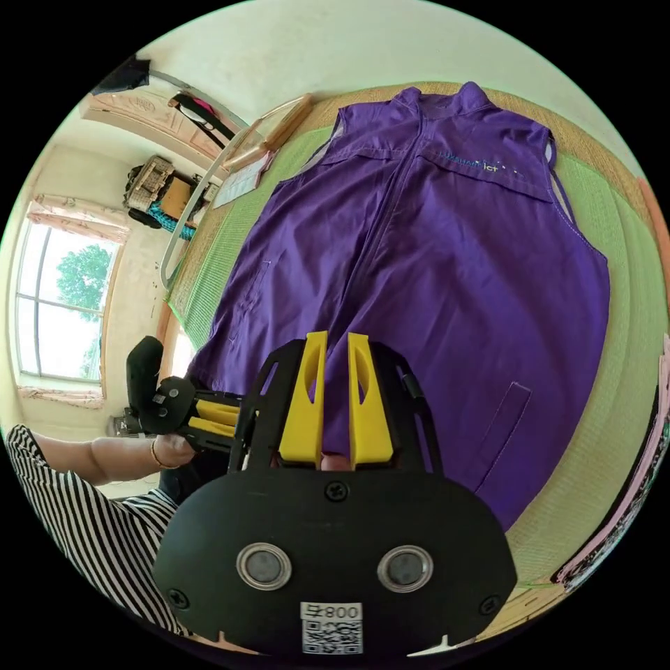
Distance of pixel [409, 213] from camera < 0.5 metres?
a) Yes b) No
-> a)
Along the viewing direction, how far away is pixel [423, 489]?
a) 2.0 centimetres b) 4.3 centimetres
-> b)
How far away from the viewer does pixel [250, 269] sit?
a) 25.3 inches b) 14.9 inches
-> b)
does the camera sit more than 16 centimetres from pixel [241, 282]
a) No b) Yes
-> b)
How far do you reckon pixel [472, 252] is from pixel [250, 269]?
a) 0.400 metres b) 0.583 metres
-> a)
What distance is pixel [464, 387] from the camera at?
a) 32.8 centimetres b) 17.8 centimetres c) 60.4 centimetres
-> b)
